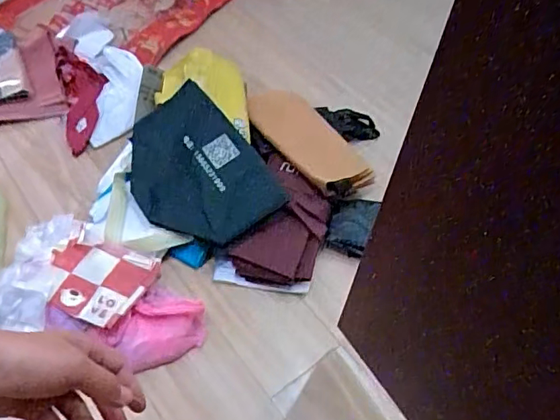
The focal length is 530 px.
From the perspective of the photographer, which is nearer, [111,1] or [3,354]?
[3,354]

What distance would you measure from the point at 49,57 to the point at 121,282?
20.49 inches

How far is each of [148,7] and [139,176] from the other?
0.495 metres

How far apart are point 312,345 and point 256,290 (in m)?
0.114

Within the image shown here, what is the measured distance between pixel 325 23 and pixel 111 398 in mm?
867

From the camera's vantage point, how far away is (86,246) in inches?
29.60

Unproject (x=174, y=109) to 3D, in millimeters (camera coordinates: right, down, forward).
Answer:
(-171, -164, 857)

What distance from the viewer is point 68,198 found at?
844 mm

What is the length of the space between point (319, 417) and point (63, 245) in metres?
0.435

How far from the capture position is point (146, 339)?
26.45 inches

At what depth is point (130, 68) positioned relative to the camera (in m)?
0.957

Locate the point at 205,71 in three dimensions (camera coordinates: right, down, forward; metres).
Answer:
(-0.125, -0.231, 0.875)

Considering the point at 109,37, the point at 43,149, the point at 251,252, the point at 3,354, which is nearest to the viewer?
the point at 3,354

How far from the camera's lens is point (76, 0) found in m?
1.104

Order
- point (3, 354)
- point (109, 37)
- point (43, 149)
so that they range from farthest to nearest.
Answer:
point (109, 37), point (43, 149), point (3, 354)

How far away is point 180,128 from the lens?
839 mm

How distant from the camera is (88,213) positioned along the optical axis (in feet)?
2.667

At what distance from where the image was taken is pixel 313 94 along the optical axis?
3.598 ft

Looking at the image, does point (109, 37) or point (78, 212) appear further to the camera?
point (109, 37)

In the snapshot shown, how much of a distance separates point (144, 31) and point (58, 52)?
0.787 ft

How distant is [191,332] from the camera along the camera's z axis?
0.696 metres

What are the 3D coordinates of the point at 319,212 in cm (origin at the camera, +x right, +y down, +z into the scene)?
(6.4, 0.4, 83.7)
